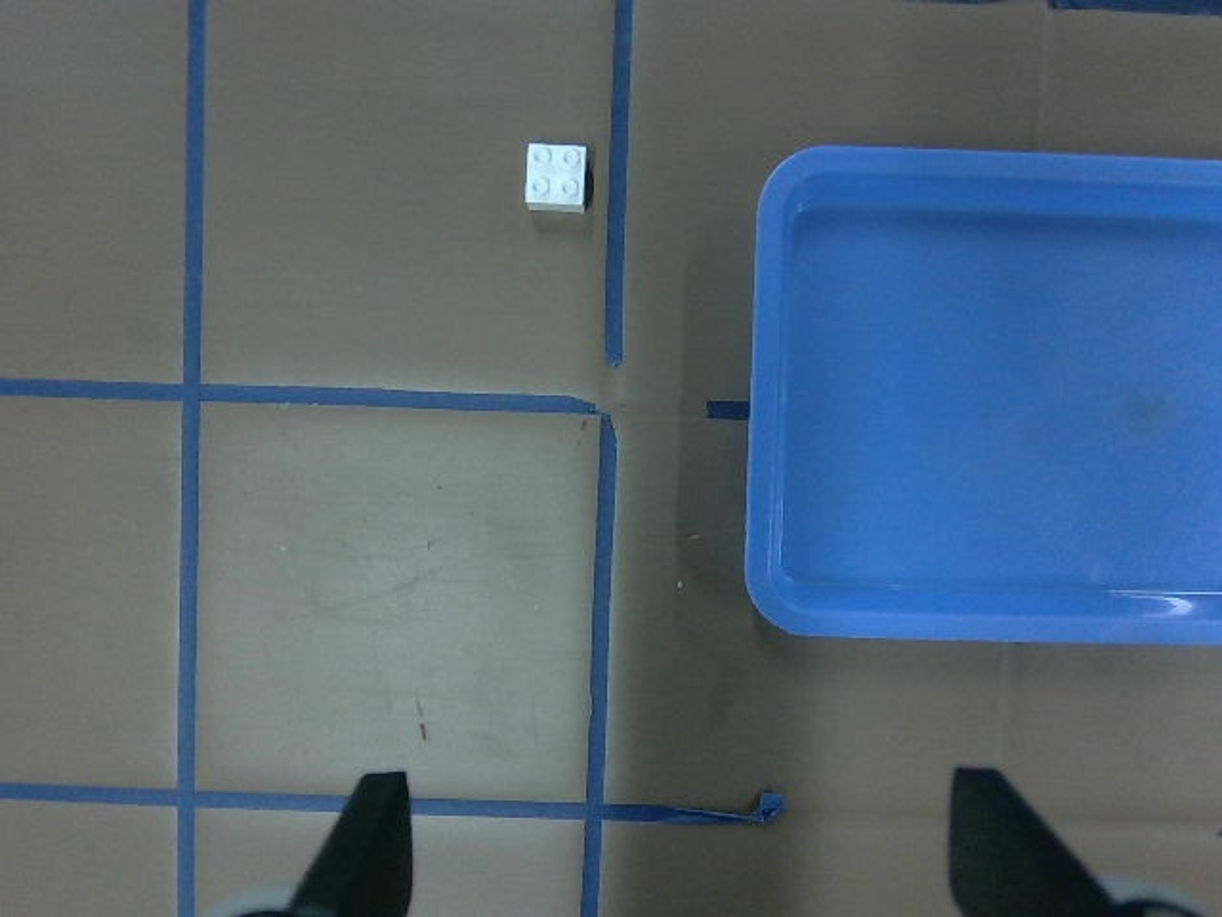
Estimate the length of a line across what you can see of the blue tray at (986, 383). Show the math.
True span ≈ 26.5 cm
Edge pixels: (982, 639), (995, 152)
Span in the image = sqrt((995 - 982)^2 + (639 - 152)^2) = 487 px
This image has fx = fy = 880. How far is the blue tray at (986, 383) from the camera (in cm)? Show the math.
Distance from the camera = focal length * true span / span in the image = 880 * 26.5 / 487 = 47.9 cm
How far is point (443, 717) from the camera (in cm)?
52.3
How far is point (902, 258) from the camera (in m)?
0.51
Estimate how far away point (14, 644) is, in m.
0.52
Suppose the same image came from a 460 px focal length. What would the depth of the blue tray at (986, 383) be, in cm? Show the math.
Distance from the camera = focal length * true span / span in the image = 460 * 26.5 / 487 = 25.0 cm
